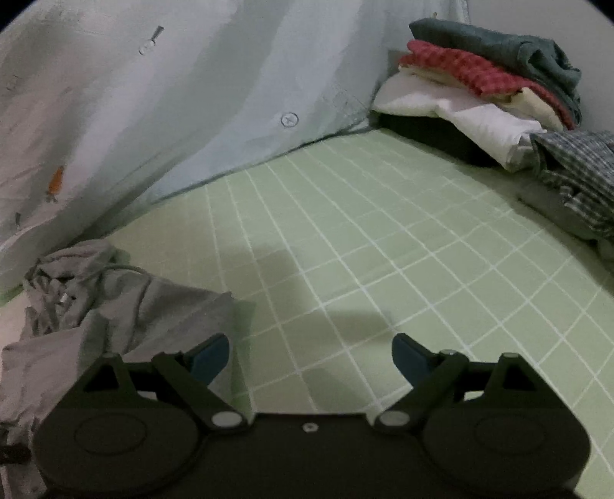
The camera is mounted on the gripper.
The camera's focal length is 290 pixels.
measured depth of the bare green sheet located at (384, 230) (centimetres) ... 29.2
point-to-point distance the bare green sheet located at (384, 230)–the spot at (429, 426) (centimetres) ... 25.8
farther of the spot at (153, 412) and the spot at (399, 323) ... spot at (399, 323)
